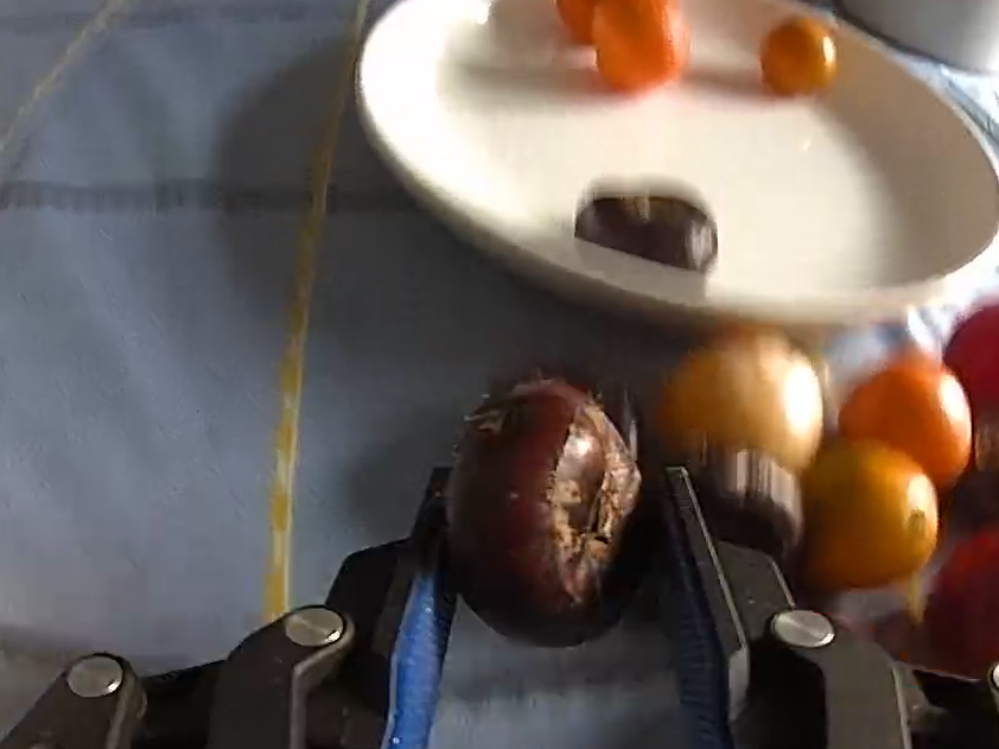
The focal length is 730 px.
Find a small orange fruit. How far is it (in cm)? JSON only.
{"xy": [911, 406], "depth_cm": 17.2}
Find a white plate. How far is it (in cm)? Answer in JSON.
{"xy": [852, 196], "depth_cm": 28.0}
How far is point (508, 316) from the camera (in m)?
0.219
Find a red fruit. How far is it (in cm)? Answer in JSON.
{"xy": [997, 347], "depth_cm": 19.9}
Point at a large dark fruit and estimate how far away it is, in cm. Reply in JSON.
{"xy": [542, 486], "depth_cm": 9.8}
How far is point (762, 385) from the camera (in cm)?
17.0
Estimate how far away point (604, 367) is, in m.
0.210
